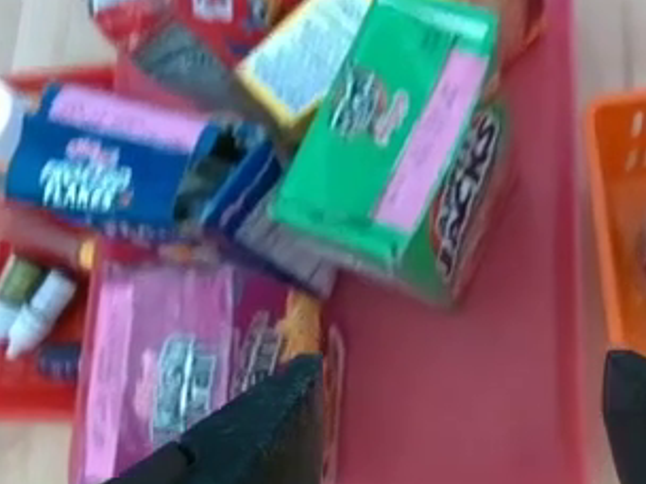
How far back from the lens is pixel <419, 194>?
18.4 cm.
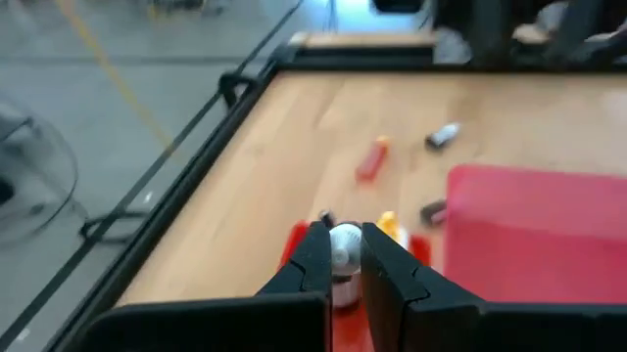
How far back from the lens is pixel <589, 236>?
28.2 cm.
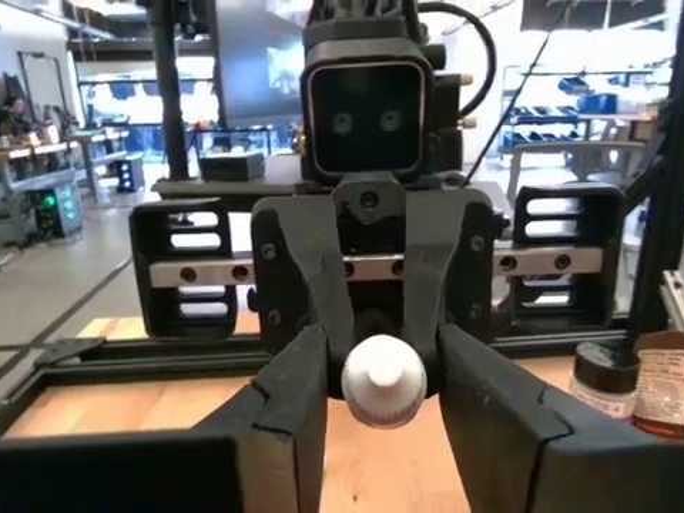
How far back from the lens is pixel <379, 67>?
17.1 cm.
